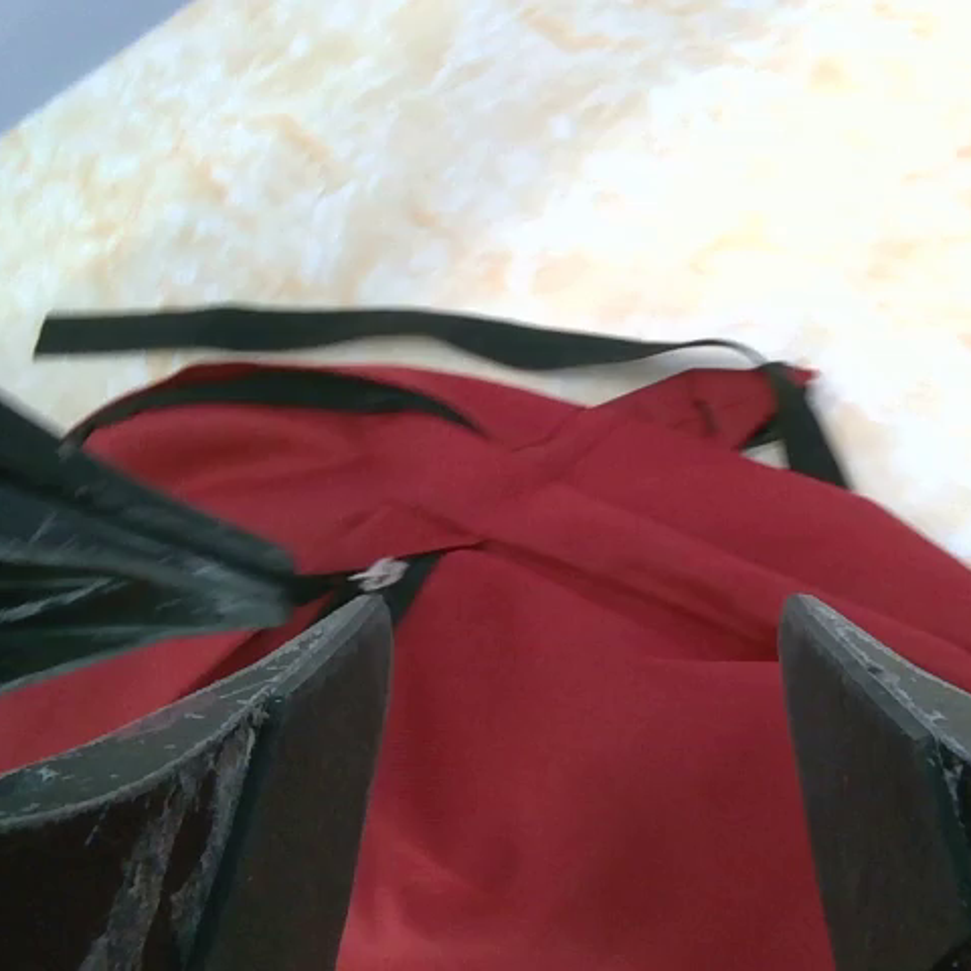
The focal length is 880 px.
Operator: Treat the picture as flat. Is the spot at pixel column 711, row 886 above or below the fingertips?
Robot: below
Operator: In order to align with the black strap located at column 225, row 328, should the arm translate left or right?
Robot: left
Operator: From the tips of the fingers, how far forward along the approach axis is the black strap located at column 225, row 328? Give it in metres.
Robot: about 0.252 metres
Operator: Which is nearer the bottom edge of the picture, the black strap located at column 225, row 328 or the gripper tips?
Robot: the gripper tips
